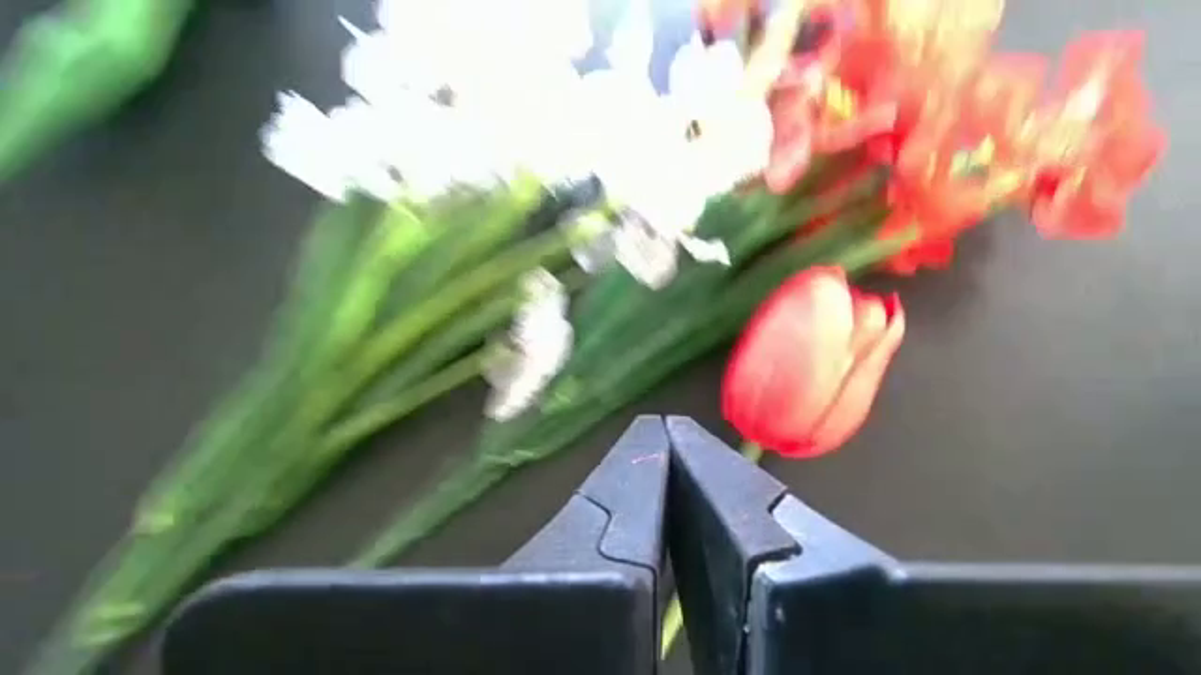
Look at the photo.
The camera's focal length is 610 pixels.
If the robot turned its wrist camera as little as possible so that the red flower at (819, 344) just slipped out of view, would it turn left or right?
Answer:
left
In a left-right flipped copy of this picture, which side would the red flower at (819, 344) be on relative to the white bloom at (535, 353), left or right?
Answer:
left
